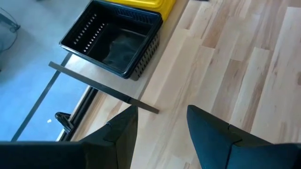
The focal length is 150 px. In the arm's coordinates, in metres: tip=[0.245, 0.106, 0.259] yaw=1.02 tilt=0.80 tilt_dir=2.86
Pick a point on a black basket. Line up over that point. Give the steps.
Black basket: pixel (113, 40)
Where the gripper would land: (188, 140)
Error right in the picture ~ -0.119 m
Error up in the picture ~ 0.180 m
Picture right, in the arm's axes = (cos(yaw), sin(yaw)) = (cos(1.02), sin(1.02)) = (0.523, 0.852)
Picture up, in the arm's axes = (-sin(yaw), cos(yaw)) = (-0.852, 0.523)
Move = error right * picture right + error up * picture up = -0.119 * (0.523, 0.852) + 0.180 * (-0.852, 0.523) = (-0.216, -0.007) m
Target = tip + move = (0.245, 0.106) + (-0.216, -0.007) = (0.029, 0.099) m
Distance to move = sqrt((-0.216)**2 + (-0.007)**2) = 0.216 m
Lined up already (within 0.02 m)? 0.216 >= 0.02, so no
